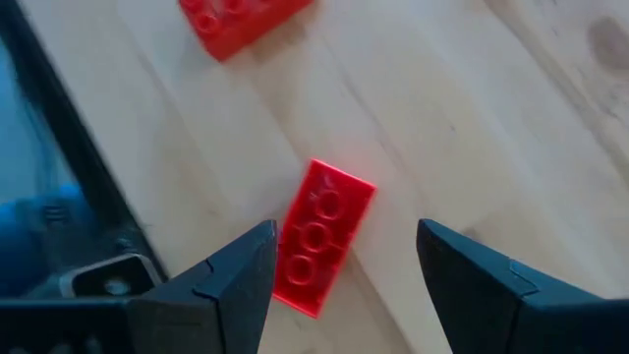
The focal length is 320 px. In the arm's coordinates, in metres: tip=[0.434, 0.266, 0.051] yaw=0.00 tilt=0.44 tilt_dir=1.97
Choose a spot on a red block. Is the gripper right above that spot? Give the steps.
Red block: at (326, 212)
Where the gripper would land: (358, 222)
Offset right in the picture ≈ -0.014 m
Offset up in the picture ≈ 0.004 m
Picture right, in the arm's axes = (cos(yaw), sin(yaw)) = (cos(0.00), sin(0.00)) = (1.000, 0.000)
Picture up, in the arm's axes = (-sin(yaw), cos(yaw)) = (0.000, 1.000)
Move = offset right × picture right + offset up × picture up = -0.014 × (1.000, 0.000) + 0.004 × (0.000, 1.000) = (-0.014, 0.004) m
Goal = tip + move = (0.434, 0.266) + (-0.014, 0.004) = (0.420, 0.270) m
Distance to move = √((-0.014)² + 0.004²) = 0.015 m
Lined up (within 0.02 m)? 0.015 < 0.02, so yes
